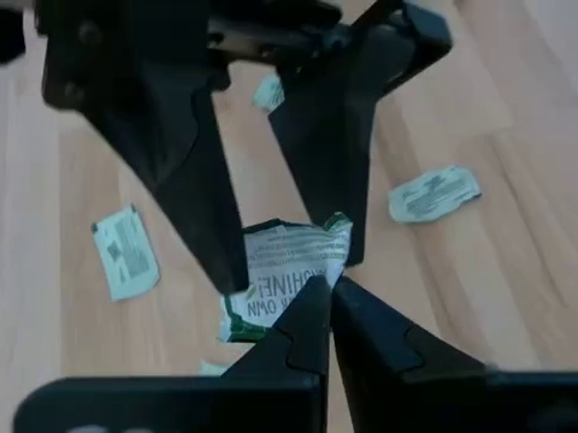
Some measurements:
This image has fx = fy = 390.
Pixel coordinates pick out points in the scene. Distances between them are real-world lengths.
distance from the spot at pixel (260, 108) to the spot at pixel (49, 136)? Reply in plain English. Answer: The estimated distance from the spot at pixel (49, 136) to the spot at pixel (260, 108) is 0.172 m.
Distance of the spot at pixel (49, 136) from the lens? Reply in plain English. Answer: The spot at pixel (49, 136) sits 0.311 m from the camera.
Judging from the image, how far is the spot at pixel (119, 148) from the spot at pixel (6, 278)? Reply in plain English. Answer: The estimated distance from the spot at pixel (6, 278) to the spot at pixel (119, 148) is 0.226 m.
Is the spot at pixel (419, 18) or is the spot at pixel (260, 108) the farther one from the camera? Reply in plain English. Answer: As for the spot at pixel (419, 18) and the spot at pixel (260, 108), the farther away is the spot at pixel (260, 108).
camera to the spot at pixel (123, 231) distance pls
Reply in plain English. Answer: As far as I can tell, the spot at pixel (123, 231) is 0.271 m from the camera.
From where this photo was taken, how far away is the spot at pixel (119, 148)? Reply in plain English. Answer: From where the picture was taken, the spot at pixel (119, 148) is about 0.115 m away.
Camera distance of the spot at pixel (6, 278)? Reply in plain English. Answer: The spot at pixel (6, 278) is at a depth of 0.272 m.
